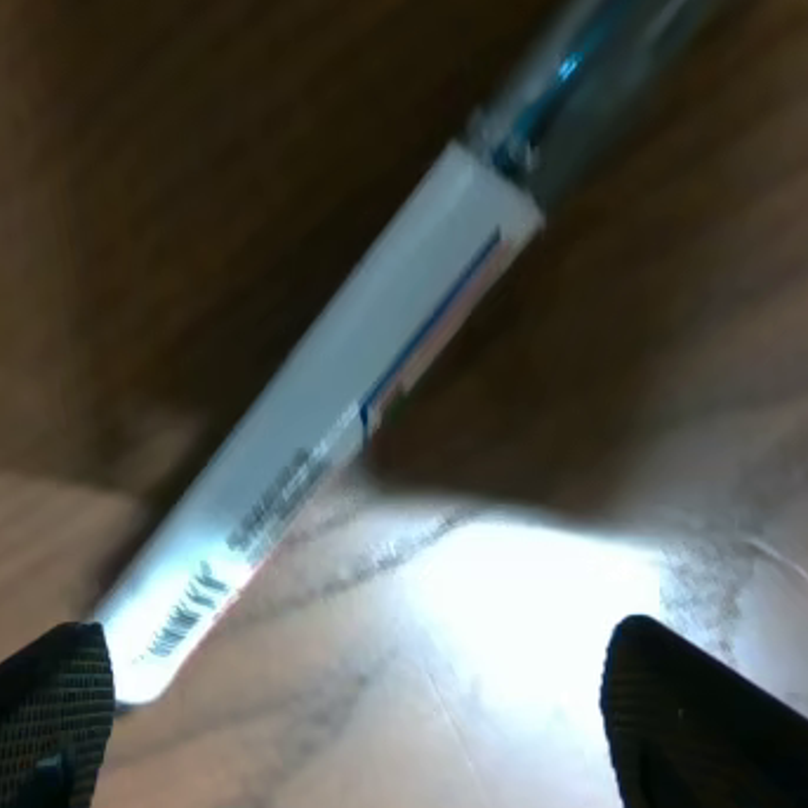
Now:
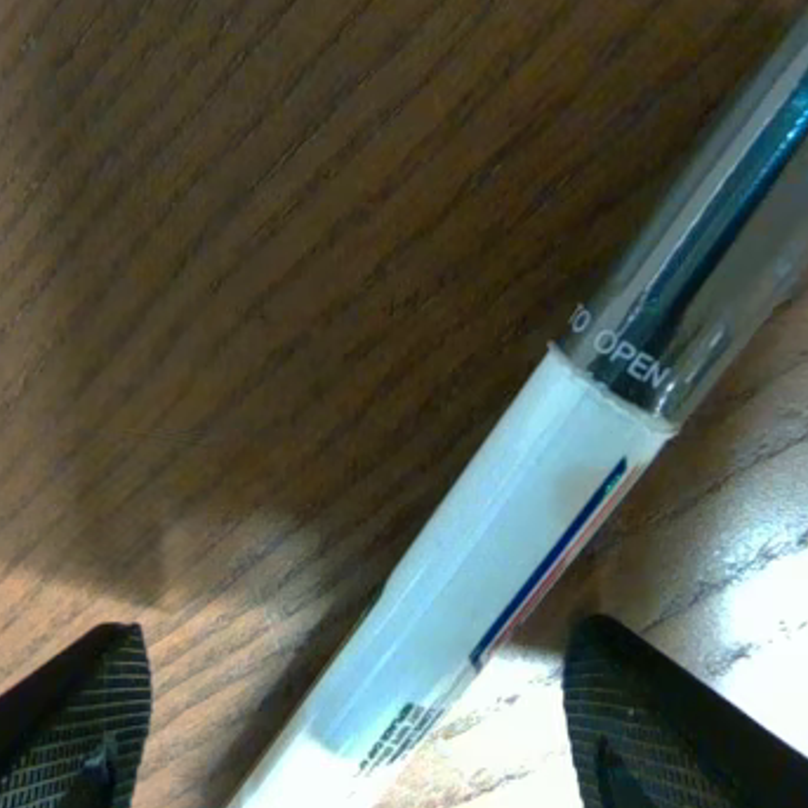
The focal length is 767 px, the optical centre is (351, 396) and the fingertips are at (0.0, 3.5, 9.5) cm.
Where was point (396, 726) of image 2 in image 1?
[289, 474]
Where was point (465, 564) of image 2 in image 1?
[366, 316]
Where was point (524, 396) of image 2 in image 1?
[429, 180]
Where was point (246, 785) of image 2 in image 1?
[131, 572]
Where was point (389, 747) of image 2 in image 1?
[281, 497]
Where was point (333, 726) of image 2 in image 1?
[226, 483]
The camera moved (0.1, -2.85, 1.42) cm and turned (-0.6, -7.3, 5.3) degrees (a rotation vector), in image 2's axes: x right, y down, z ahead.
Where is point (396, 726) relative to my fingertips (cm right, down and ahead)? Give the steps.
Same point in image 1: (289, 474)
Lens distortion: small
With the camera's turn undone = (289, 474) rotated by (0.6, 7.3, -5.3) degrees = (394, 467)
Parallax in y = 467 - 726 = -259 px
Pixels from centre = 467 - 396 = 71 px
Depth = (focal length * move down - pixels from centre * move ahead) / parallax = (767 * (-2.85) - 71 * 1.42) / (-259) = (-2185.95 - 100.82) / (-259) = -2286.77 / (-259) = 8.8 cm
Right of the camera = (x - centre x) * depth / focal length = (396 - 351) * 8.8 / 767 = 0.5 cm
Down from the camera = (y - centre y) * depth / focal length = (726 - 396) * 8.8 / 767 = 3.8 cm
Offset = (right, down, depth) - fingertips = (0.5, 3.8, 8.8) - (0.0, 3.5, 9.5) = (0.5, 0.3, -0.7) cm
Between the fingers? yes
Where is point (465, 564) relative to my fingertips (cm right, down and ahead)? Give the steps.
Same point in image 1: (366, 316)
Lens distortion: small
With the camera's turn undone = (366, 316) rotated by (0.6, 7.3, -5.3) degrees = (457, 301)
Parallax in y = 301 - 564 = -263 px
Pixels from centre = 301 - 396 = -95 px
Depth = (focal length * move down - pixels from centre * move ahead) / parallax = (767 * (-2.85) - (-95) * 1.42) / (-263) = (-2185.95 - (-134.9)) / (-263) = -2051.05 / (-263) = 7.8 cm
Right of the camera = (x - centre x) * depth / focal length = (465 - 351) * 7.8 / 767 = 1.2 cm
Down from the camera = (y - centre y) * depth / focal length = (564 - 396) * 7.8 / 767 = 1.7 cm
Offset = (right, down, depth) - fingertips = (1.2, 1.7, 7.8) - (0.0, 3.5, 9.5) = (1.2, -1.8, -1.7) cm
Between the fingers? no
